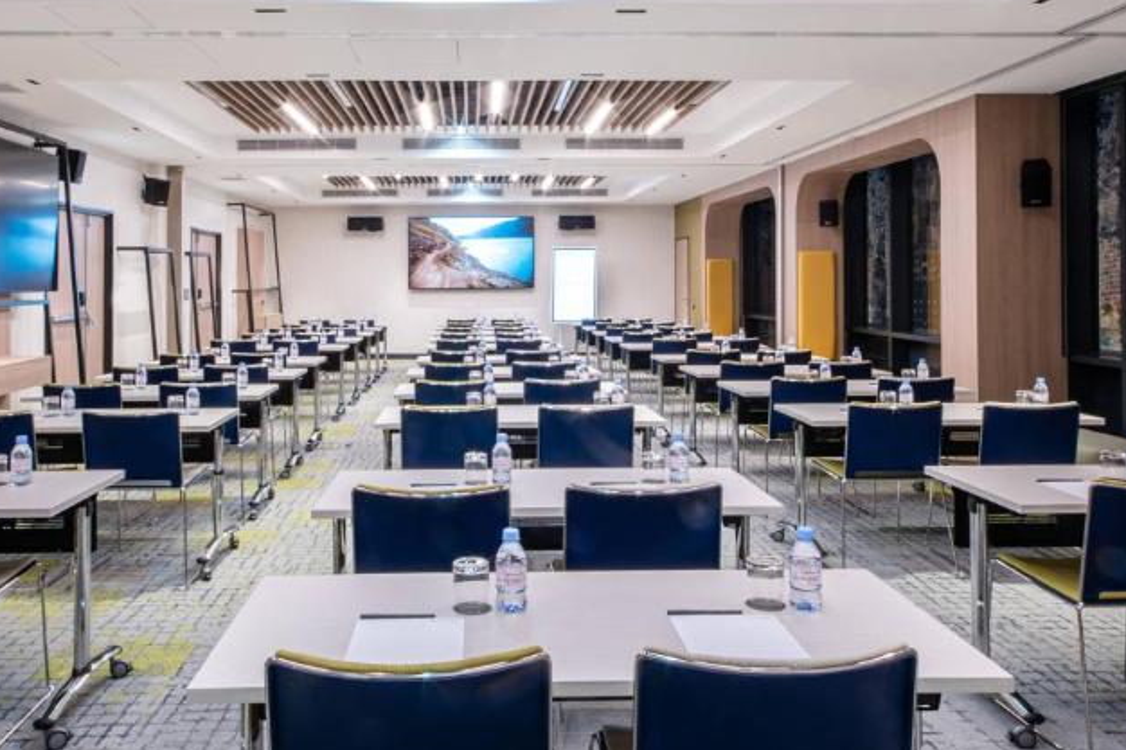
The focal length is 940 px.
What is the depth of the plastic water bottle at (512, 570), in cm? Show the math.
Edge pixels: (510, 526), (510, 615)
Actual size: about 21.7 cm
Size in the image = 615 - 526 = 89 px
Distance from the camera = focal length * actual size / size in the image = 940 * 21.7 / 89 = 229.2 cm
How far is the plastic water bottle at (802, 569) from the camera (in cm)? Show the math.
Edge pixels: (804, 525), (804, 612)
Actual size: about 21.2 cm
Size in the image = 612 - 525 = 87 px
Distance from the camera = focal length * actual size / size in the image = 940 * 21.2 / 87 = 229.1 cm
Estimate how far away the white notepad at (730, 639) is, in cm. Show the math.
Edge pixels: (669, 618), (808, 658)
Actual size: about 32.3 cm
Size in the image = sqrt((808 - 669)^2 + (658 - 618)^2) = 145 px
Distance from the camera = focal length * actual size / size in the image = 940 * 32.3 / 145 = 209.4 cm
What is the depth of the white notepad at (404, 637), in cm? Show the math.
Edge pixels: (347, 641), (464, 640)
Actual size: about 26.0 cm
Size in the image = sqrt((464 - 347)^2 + (641 - 640)^2) = 117 px
Distance from the camera = focal length * actual size / size in the image = 940 * 26.0 / 117 = 208.9 cm
